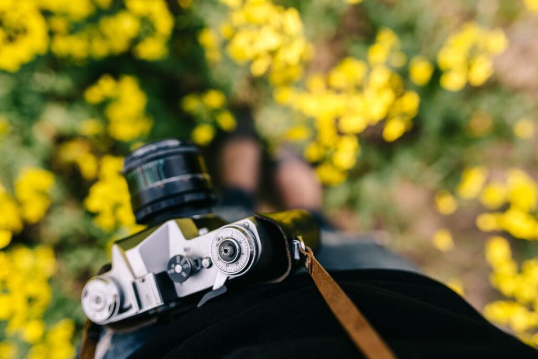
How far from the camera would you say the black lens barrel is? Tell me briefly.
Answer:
34.2 centimetres.
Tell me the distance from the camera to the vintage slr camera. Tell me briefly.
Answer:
31.3 centimetres, roughly.
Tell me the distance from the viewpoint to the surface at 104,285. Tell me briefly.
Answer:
About 31.9 centimetres from the camera.
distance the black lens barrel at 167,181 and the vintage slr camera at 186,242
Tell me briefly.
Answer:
About 4.8 centimetres apart.
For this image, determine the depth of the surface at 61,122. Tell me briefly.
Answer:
Approximately 49.4 centimetres.
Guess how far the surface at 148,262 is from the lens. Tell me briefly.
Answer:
Close to 32.1 centimetres.
